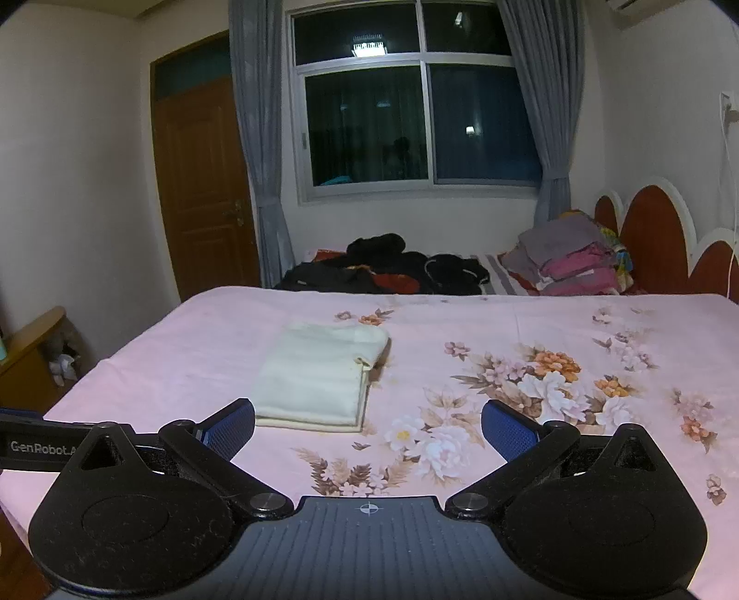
[request] depth of the red headboard at pixel (656, 240)
[reply] 123 cm.
[request] depth of the surface at (420, 420)
[reply] 47 cm.
[request] depth of the surface at (210, 168)
[reply] 214 cm.
[request] depth of the surface at (242, 128)
[reply] 186 cm.
[request] depth of the surface at (182, 76)
[reply] 184 cm.
